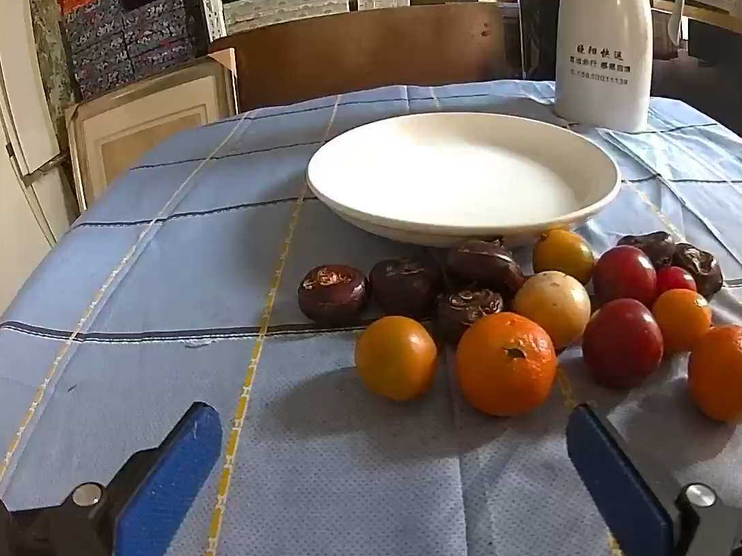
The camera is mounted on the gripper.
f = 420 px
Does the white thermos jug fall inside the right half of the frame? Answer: yes
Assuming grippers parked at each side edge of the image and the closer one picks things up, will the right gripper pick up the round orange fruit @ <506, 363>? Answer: yes
